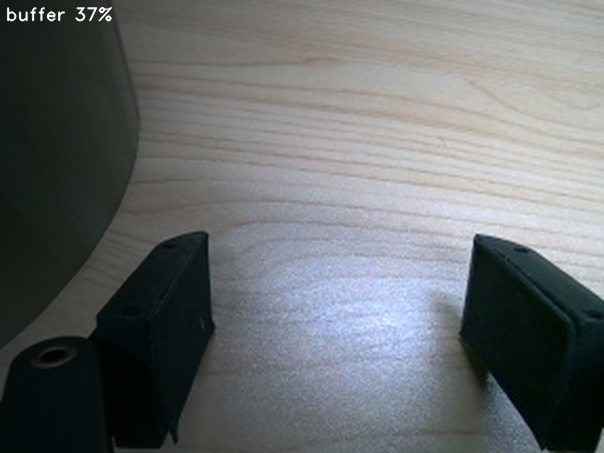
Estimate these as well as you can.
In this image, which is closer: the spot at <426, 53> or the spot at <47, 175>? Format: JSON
{"result": "spot at <47, 175>"}
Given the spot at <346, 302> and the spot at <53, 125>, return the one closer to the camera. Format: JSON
{"result": "spot at <53, 125>"}
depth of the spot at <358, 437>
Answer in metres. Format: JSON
{"result_m": 0.098}
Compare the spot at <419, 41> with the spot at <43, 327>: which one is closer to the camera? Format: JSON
{"result": "spot at <43, 327>"}
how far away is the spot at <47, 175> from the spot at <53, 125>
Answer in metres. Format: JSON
{"result_m": 0.011}
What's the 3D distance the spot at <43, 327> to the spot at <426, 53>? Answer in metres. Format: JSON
{"result_m": 0.144}
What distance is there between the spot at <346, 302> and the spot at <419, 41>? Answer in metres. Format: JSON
{"result_m": 0.103}
